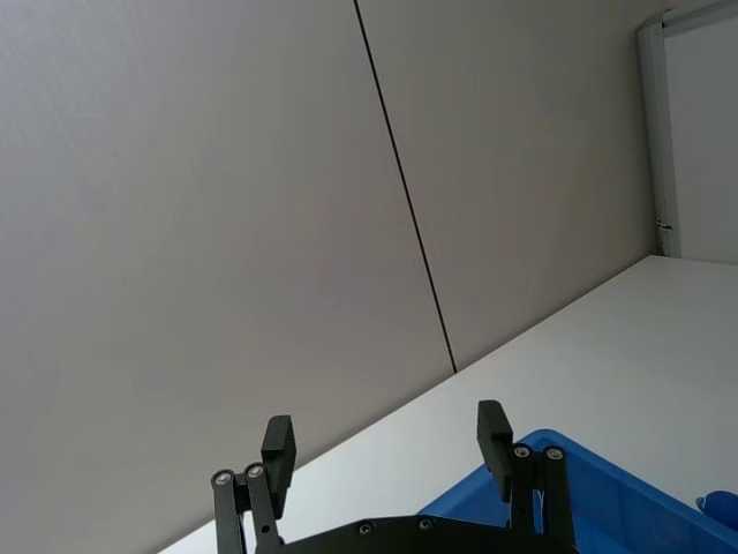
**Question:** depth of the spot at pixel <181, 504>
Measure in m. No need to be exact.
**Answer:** 0.46

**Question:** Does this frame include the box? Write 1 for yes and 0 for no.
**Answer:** 1

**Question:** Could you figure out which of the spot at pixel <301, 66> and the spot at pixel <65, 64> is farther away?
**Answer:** spot at pixel <301, 66>

